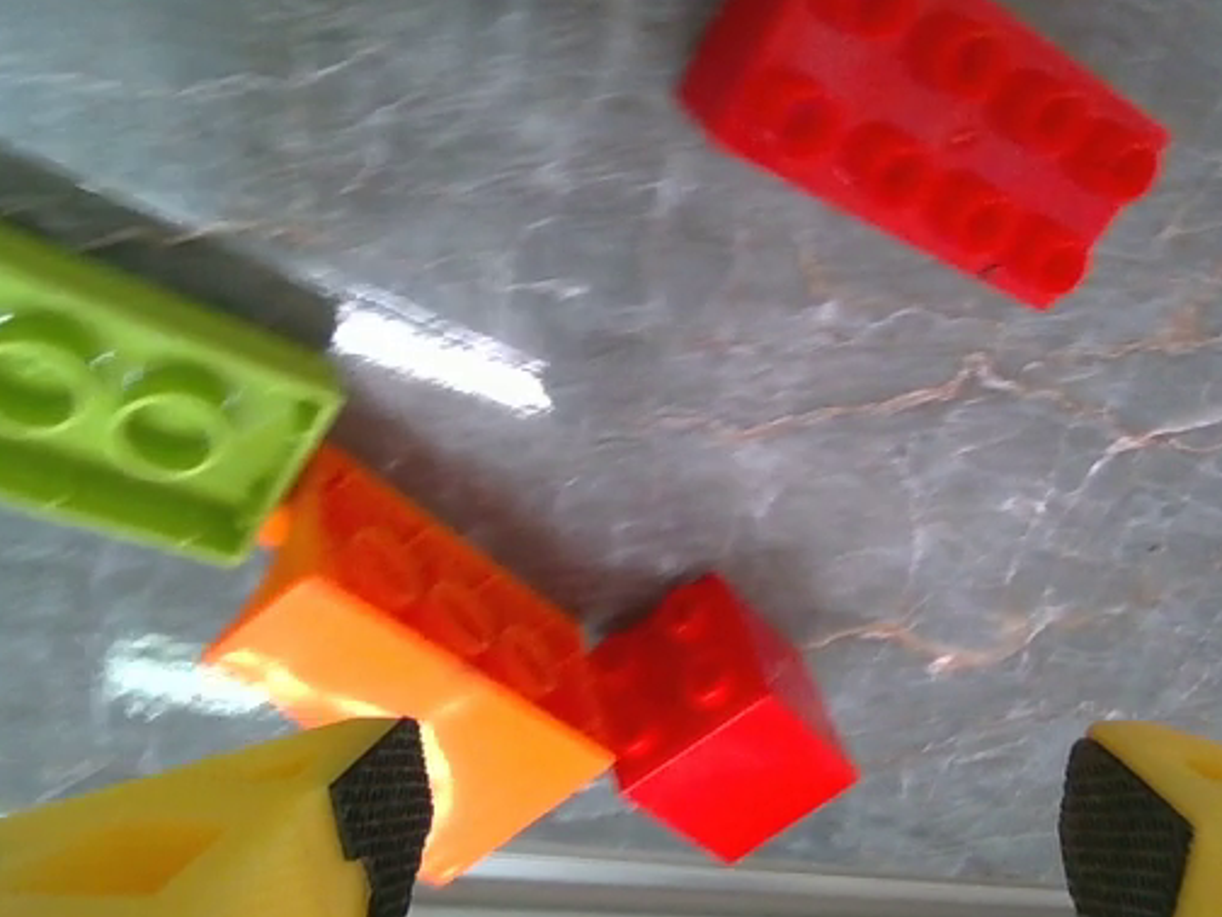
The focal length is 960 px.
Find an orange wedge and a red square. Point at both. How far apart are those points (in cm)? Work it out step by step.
Orange wedge: pixel (406, 644), depth ≈ 12.9 cm
Red square: pixel (709, 714), depth ≈ 16.2 cm
Difference across the image ≈ 4.5 cm
Depth difference = 16.2 - 12.9 = 3.3 cm
Total distance = sqrt(difference across the image^2 + depth difference^2) = sqrt(4.5^2 + 3.3^2) = 5.6 cm
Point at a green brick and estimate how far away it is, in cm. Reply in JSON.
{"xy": [124, 411], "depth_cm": 11.8}
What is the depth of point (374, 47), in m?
0.12
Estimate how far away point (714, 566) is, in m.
0.18
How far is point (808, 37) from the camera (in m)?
0.11
